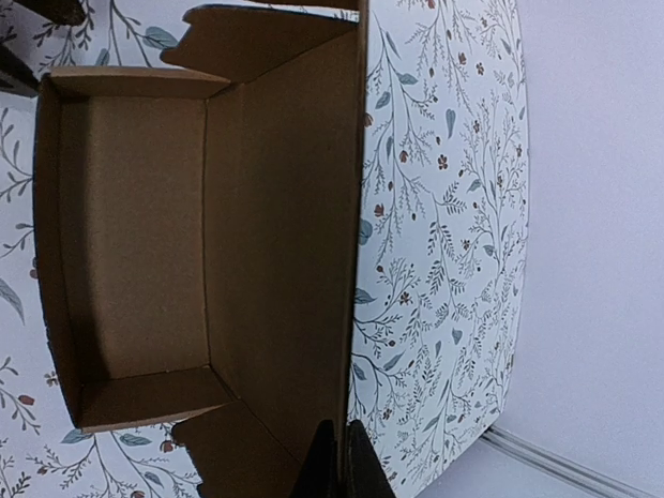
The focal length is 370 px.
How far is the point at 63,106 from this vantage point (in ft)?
0.489

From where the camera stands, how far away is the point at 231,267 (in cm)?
17.9

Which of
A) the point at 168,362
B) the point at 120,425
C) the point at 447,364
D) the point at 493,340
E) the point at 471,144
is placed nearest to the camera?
the point at 120,425

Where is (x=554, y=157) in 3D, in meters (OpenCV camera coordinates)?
(0.325, -0.133, 0.456)

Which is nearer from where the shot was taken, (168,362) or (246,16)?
(246,16)

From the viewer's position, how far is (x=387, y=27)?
279mm

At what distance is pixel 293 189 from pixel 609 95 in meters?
0.488

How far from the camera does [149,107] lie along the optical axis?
178 mm

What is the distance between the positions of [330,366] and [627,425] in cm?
62.3

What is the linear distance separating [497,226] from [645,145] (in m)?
0.243

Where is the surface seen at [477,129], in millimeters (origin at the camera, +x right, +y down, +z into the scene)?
(168, -139, 385)

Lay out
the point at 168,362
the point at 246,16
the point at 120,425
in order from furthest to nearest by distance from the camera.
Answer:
the point at 168,362
the point at 120,425
the point at 246,16

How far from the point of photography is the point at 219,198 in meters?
0.188

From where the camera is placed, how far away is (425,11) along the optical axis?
0.305 m

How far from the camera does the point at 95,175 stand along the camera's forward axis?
0.559 feet

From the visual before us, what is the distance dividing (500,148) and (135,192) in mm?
418

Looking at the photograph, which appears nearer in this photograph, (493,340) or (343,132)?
(343,132)

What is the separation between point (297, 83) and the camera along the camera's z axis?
0.121 metres

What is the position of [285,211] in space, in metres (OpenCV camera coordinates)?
(-0.017, -0.014, 0.133)

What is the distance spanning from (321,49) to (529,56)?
19.48 inches

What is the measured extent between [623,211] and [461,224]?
25.7cm

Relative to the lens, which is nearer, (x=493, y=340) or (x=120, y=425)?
(x=120, y=425)

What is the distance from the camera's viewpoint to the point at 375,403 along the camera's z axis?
1.181ft
